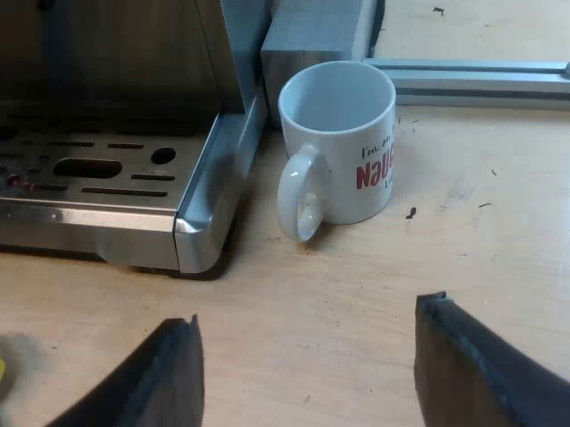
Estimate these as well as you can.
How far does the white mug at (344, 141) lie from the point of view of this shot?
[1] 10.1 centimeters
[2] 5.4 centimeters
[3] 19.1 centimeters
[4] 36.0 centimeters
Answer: 4
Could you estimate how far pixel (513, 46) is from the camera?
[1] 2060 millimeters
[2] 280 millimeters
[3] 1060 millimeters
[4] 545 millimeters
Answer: 4
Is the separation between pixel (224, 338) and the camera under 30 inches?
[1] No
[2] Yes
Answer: 2
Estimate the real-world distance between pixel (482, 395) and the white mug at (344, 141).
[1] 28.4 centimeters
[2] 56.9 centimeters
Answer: 1
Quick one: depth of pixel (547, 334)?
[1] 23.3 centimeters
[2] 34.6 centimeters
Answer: 2
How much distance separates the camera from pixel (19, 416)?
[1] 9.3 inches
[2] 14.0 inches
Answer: 2
